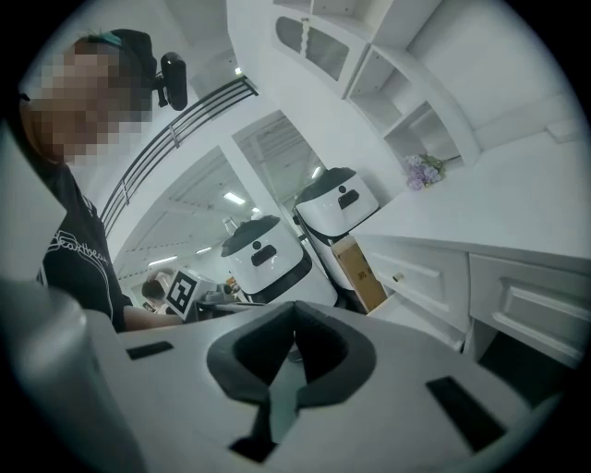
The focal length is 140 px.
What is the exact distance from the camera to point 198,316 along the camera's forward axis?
0.150 m

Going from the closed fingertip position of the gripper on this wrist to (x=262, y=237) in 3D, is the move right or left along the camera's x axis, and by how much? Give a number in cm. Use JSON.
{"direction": "left", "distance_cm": 19.8}

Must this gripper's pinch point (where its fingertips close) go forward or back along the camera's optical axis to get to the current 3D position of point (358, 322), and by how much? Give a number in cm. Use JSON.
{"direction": "back", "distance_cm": 3.6}

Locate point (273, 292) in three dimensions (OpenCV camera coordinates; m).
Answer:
(-0.135, 0.362, 0.840)

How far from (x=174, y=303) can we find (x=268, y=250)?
2.345 ft

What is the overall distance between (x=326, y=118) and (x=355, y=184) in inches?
27.11

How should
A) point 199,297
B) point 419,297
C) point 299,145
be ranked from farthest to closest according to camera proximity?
point 299,145
point 419,297
point 199,297

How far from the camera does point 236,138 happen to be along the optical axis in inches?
65.76

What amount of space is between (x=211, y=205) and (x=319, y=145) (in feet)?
10.445

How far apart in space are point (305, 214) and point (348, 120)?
2.570ft

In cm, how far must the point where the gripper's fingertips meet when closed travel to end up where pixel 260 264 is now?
79.1

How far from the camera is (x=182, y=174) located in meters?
1.558

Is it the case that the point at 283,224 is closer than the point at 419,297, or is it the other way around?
the point at 419,297

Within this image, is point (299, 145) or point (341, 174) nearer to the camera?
point (341, 174)

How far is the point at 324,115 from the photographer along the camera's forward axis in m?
0.974

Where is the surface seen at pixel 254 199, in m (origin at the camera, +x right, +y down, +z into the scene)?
(-0.499, -0.445, 1.645)

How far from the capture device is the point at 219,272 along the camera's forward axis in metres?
5.458

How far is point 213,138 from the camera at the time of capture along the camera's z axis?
1.532 meters

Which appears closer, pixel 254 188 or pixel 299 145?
pixel 254 188

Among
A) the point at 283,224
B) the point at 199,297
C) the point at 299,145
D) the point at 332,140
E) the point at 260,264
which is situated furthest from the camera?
the point at 299,145

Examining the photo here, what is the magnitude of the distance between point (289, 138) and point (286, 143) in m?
0.164

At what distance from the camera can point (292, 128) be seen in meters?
2.370

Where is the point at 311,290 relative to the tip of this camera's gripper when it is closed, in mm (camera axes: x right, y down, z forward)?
(119, 322, 797)

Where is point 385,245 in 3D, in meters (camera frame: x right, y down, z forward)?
(0.232, 0.026, 0.322)

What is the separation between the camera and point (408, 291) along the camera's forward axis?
312 millimetres

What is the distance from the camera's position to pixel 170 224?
270.8 centimetres

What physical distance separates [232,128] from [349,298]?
2397mm
